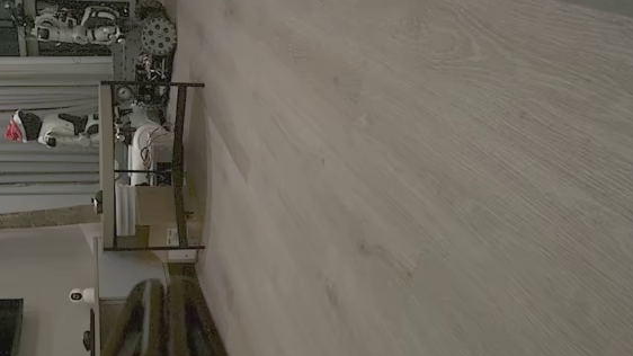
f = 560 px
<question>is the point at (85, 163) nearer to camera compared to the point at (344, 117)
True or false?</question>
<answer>false</answer>
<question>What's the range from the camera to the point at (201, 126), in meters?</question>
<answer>approx. 2.58 m</answer>
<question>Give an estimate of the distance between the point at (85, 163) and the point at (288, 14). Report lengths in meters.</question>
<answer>approx. 2.74 m</answer>
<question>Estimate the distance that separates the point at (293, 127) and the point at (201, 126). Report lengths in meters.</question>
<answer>approx. 1.23 m</answer>
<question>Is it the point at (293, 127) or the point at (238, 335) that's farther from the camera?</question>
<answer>the point at (238, 335)</answer>
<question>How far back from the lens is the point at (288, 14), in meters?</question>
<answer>approx. 1.47 m</answer>
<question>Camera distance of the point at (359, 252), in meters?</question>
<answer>approx. 1.14 m</answer>
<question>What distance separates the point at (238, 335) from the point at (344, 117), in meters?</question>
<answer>approx. 1.14 m</answer>
